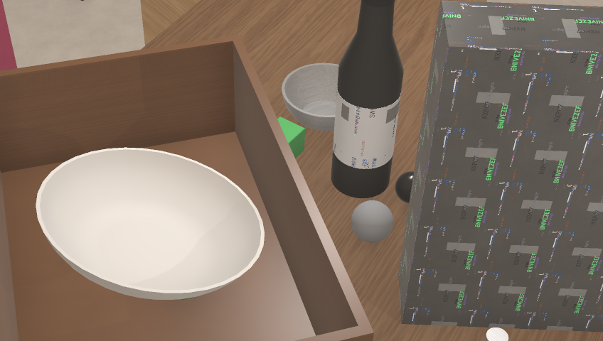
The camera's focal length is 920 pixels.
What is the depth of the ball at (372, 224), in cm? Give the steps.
Physical size ~ 3.8 cm
Edges: (372, 200), (372, 241)
Apparent size = 241 - 200 = 41 px
Distance from the camera = focal length * physical size / apparent size = 920 * 3.8 / 41 = 85.3 cm
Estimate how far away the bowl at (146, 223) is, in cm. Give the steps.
Physical size ~ 17.8 cm
Edges: (36, 208), (263, 240)
Apparent size = sqrt((263 - 36)**2 + (240 - 208)**2) = 229 px
Distance from the camera = focal length * physical size / apparent size = 920 * 17.8 / 229 = 71.5 cm
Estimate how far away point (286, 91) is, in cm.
99.2
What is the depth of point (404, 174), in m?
0.902
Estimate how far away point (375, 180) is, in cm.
90.5
